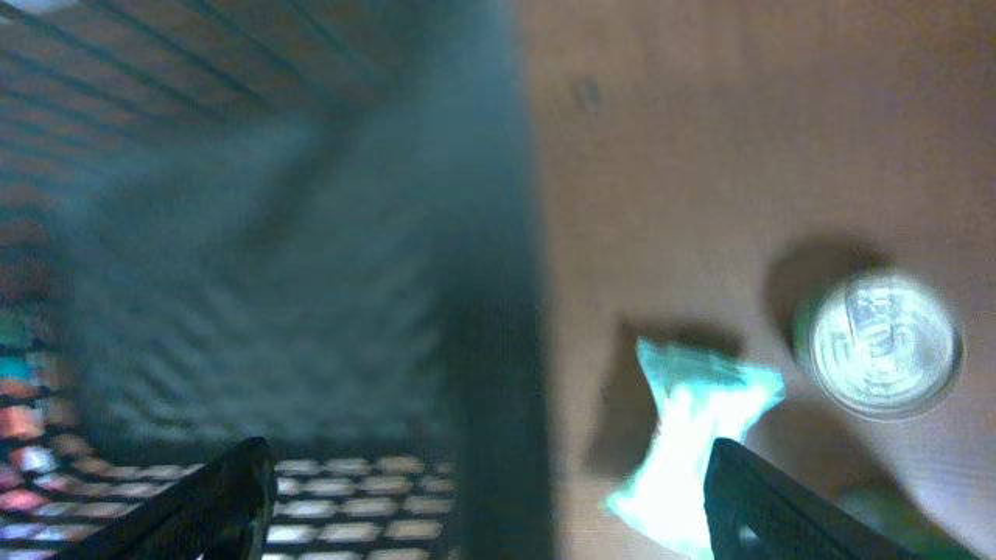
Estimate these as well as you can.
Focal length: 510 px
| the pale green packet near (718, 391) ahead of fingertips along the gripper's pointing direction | 16 centimeters |
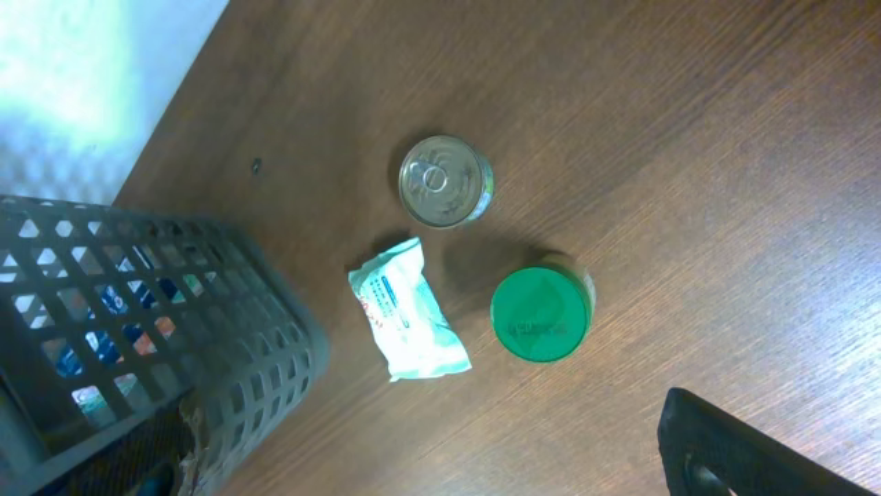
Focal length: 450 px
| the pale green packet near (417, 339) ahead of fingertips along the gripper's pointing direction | 24 centimeters |
